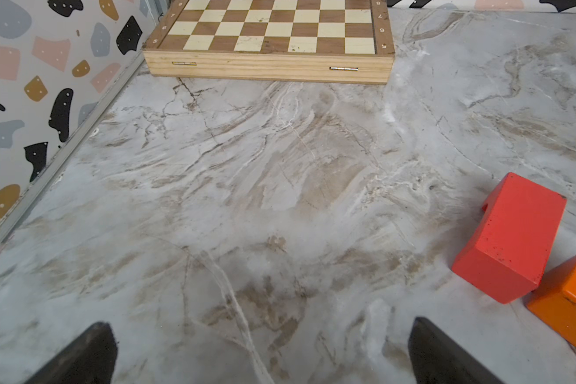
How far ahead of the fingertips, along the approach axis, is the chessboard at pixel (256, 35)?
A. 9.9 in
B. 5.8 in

A.

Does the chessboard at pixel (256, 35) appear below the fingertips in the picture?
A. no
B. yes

A.

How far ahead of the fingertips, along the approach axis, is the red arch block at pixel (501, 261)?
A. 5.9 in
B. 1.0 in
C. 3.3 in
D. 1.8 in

D.

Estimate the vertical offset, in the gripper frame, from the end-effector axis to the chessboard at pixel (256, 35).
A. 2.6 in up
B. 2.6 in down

A.

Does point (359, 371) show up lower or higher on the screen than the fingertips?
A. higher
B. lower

B.

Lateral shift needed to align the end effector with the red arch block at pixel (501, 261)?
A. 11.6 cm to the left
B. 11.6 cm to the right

B.

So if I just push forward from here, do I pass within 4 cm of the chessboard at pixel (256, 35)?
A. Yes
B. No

B.

